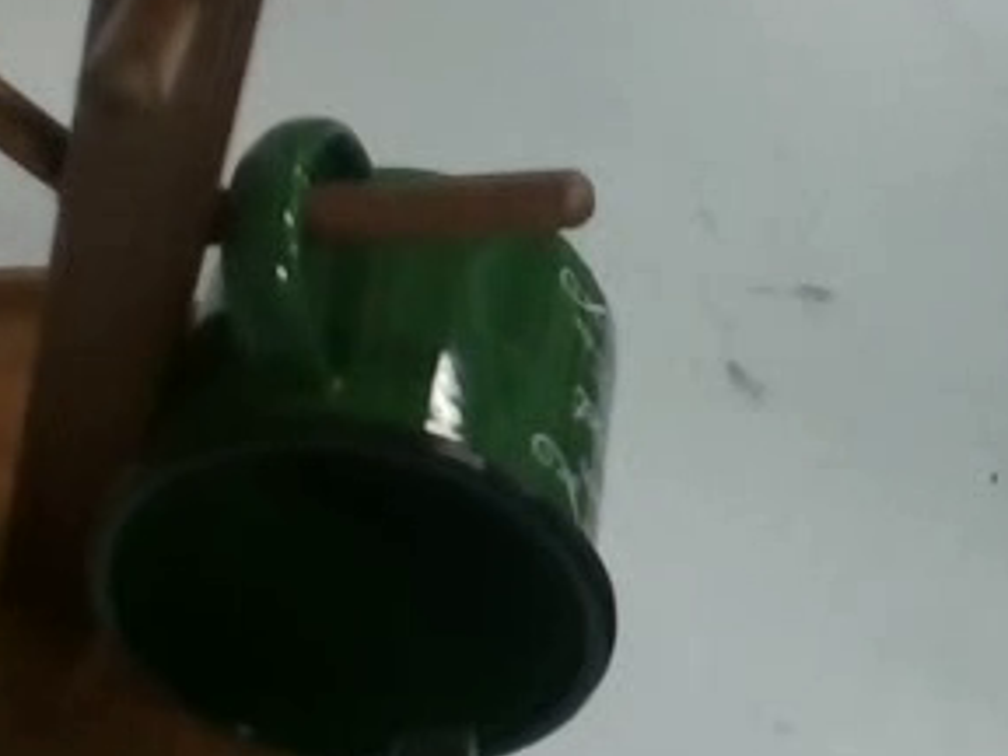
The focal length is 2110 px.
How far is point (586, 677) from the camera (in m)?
0.370
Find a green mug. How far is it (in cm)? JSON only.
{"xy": [348, 561], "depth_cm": 41.5}
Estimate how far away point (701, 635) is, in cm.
51.1
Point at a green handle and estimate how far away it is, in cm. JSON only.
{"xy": [264, 257], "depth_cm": 33.9}
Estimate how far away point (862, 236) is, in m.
0.608
